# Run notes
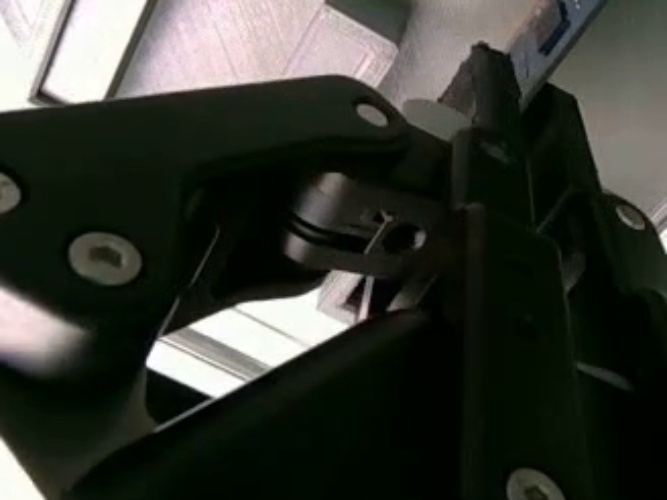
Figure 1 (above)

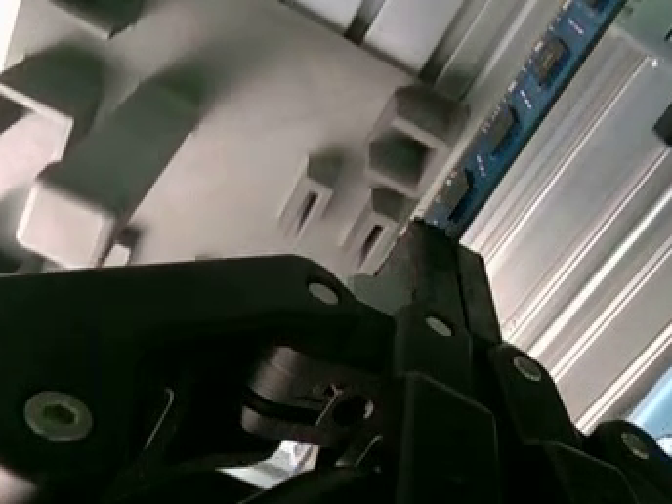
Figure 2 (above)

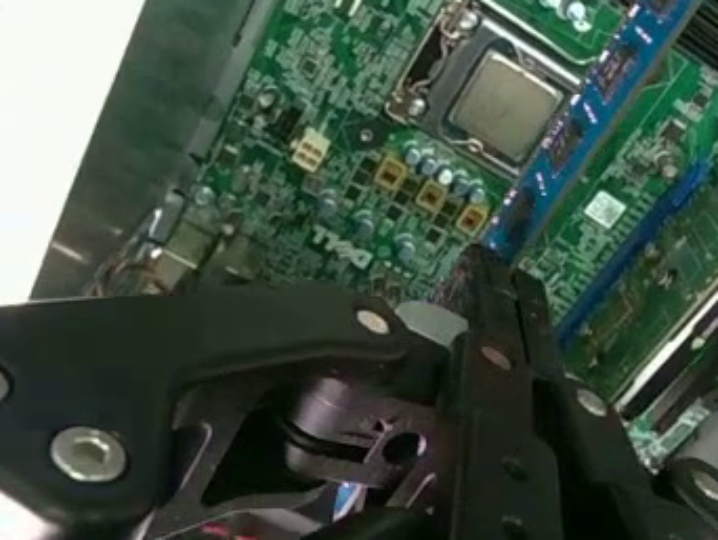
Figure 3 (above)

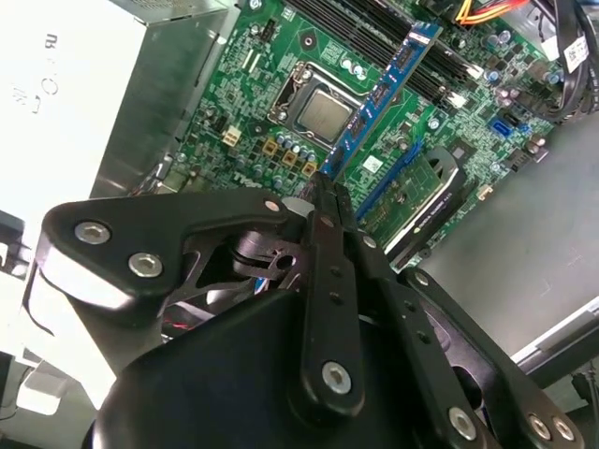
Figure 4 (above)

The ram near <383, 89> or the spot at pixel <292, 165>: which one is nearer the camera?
ram near <383, 89>

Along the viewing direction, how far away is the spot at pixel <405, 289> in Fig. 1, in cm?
10.9

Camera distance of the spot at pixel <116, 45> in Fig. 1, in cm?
16.9

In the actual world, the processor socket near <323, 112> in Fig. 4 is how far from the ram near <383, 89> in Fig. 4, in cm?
10.7

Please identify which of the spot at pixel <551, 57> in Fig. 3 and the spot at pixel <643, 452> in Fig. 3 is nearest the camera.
spot at pixel <551, 57> in Fig. 3

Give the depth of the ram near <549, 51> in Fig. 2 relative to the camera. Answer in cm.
17.2

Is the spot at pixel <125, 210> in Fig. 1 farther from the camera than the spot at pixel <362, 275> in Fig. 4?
No.

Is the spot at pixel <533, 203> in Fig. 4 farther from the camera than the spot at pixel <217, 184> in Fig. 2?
No.

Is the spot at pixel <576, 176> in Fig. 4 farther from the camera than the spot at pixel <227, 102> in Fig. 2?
No.

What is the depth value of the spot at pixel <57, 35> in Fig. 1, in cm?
16.8

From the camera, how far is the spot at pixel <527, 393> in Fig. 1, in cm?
7.7

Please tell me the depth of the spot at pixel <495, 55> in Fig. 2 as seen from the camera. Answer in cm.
37.0

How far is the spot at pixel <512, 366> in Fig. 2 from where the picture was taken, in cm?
12.6

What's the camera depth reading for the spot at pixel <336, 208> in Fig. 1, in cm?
11.1

